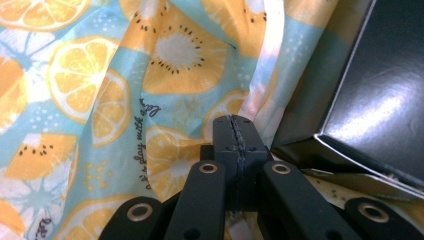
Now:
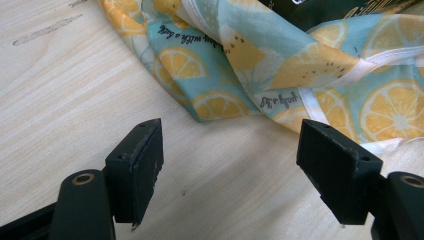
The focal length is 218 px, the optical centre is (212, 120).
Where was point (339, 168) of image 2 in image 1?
on the gripper
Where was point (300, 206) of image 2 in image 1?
out of view
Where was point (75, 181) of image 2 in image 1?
on the gripper
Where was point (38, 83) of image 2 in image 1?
out of view
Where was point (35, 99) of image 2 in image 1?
out of view
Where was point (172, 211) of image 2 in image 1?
out of view
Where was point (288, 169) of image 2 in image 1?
out of view
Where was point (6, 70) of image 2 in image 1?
out of view
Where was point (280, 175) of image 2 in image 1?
out of view
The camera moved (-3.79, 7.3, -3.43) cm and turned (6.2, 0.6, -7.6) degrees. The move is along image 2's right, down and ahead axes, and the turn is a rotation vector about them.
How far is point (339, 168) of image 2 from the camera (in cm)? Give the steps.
In image 1: it moves with the camera, so can't triangulate
Estimated depth ≈ 7.4 cm
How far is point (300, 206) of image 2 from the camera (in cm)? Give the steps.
In image 1: out of view, so can't triangulate
Estimated depth ≈ 12.2 cm
